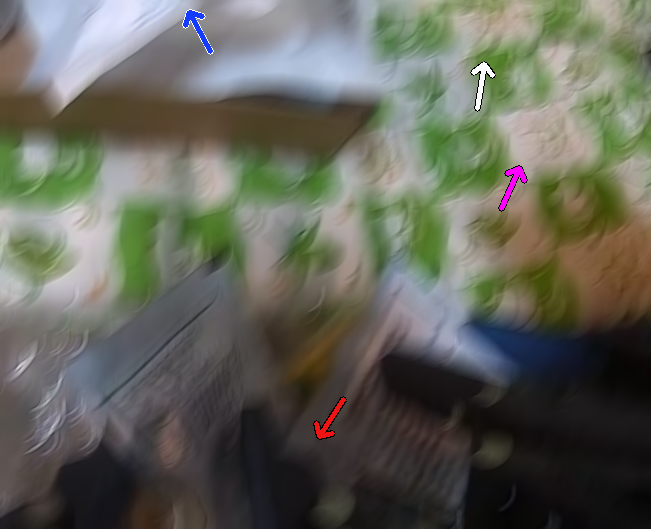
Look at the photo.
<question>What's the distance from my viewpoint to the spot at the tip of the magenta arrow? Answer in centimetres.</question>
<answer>22.1 cm.</answer>
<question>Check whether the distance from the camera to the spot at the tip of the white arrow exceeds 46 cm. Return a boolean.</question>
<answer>False</answer>
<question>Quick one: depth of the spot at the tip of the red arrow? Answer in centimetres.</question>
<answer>14.1 cm.</answer>
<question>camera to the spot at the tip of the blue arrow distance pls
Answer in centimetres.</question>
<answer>14.0 cm.</answer>
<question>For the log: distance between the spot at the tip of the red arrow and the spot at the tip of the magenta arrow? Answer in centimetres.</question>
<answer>15.8 cm.</answer>
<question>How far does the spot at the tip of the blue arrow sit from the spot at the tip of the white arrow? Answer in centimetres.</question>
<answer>17.3 cm.</answer>
